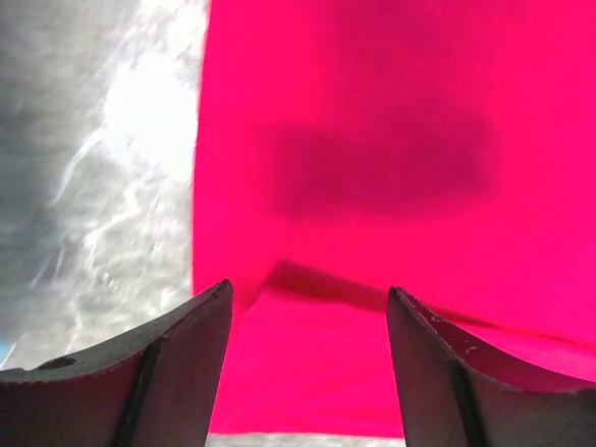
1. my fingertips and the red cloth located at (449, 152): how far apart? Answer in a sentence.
It measures 9.1 centimetres.
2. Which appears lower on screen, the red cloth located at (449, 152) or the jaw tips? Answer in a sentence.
In the camera image, the jaw tips appear lower than the red cloth located at (449, 152).
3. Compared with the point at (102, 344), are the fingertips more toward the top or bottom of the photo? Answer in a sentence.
The fingertips are closer to the top edge than the point at (102, 344).
